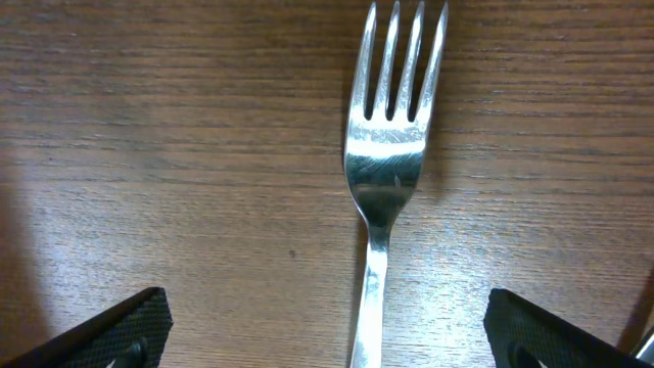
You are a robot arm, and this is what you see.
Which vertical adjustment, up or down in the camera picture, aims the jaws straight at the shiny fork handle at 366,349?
down
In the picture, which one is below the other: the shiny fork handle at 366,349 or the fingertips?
The shiny fork handle at 366,349
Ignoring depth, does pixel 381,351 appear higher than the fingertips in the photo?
No
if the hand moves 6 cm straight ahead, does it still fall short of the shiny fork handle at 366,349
No
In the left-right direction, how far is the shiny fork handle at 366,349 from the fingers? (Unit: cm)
right 1.8
